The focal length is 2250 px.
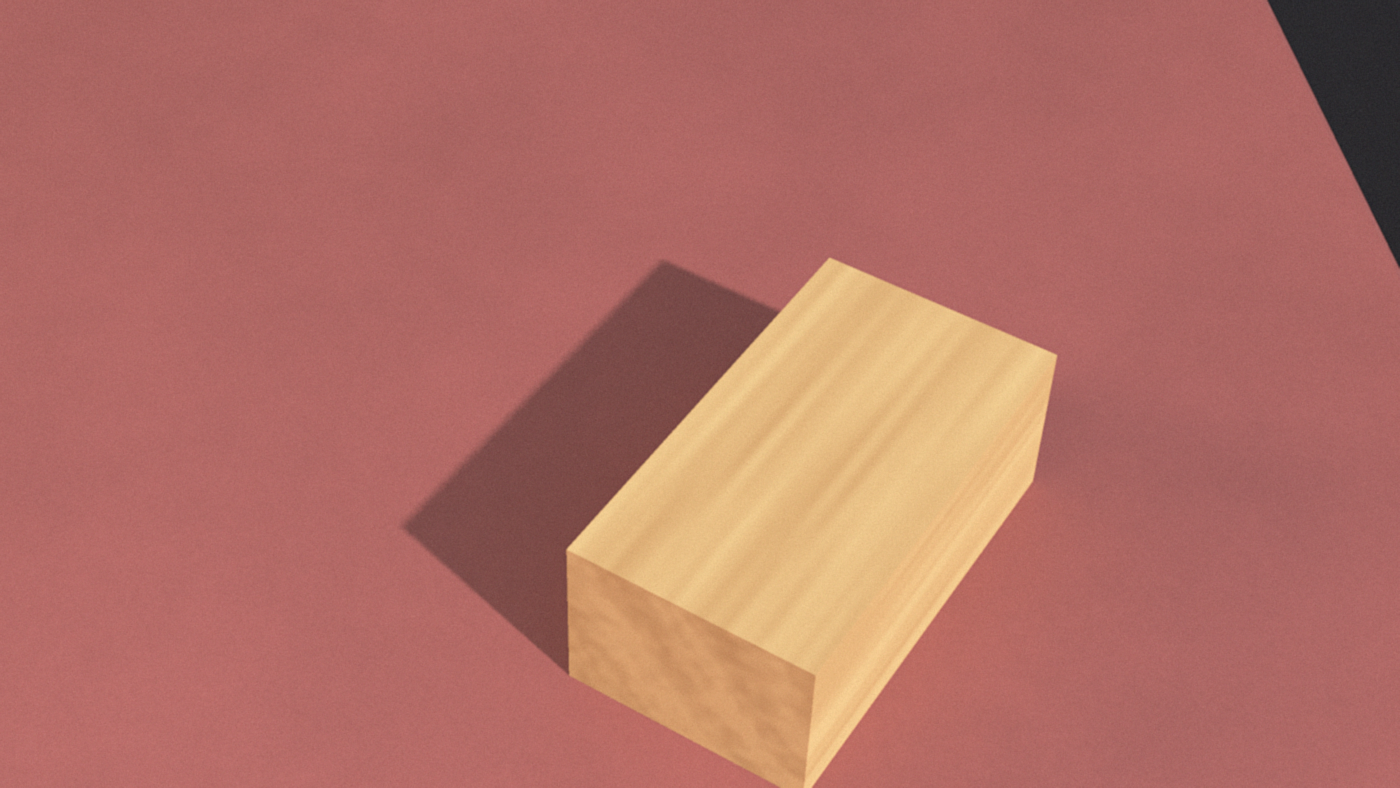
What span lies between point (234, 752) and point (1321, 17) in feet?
1.93

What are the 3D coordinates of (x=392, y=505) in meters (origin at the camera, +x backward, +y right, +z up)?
(-0.316, -0.043, -0.016)

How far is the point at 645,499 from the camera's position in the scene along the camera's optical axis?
28.4 centimetres

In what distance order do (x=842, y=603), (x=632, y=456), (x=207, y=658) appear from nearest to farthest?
(x=842, y=603) → (x=207, y=658) → (x=632, y=456)

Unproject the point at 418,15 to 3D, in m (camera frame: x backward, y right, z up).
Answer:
(-0.399, -0.050, 0.067)

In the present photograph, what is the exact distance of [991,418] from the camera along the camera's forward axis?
0.30m

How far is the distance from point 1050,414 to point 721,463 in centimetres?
6.6

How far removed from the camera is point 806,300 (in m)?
0.31

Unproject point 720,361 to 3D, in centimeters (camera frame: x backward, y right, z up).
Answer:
(-33.9, 0.3, 0.5)

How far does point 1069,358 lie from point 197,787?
0.14 metres

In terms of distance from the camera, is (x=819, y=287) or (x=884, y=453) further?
(x=819, y=287)

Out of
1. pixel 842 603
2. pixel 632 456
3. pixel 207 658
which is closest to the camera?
pixel 842 603

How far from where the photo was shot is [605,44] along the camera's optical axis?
394 mm

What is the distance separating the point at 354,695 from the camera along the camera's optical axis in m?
0.29

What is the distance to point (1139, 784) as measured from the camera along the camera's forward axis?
0.29m

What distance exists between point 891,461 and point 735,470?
0.066ft

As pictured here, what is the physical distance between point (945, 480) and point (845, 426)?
0.051ft

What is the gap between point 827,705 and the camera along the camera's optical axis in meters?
0.28

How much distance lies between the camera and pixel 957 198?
36.7 cm

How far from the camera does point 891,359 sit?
30.4 cm

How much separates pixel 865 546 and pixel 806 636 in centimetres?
1.6

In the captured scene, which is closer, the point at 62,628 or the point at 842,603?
the point at 842,603
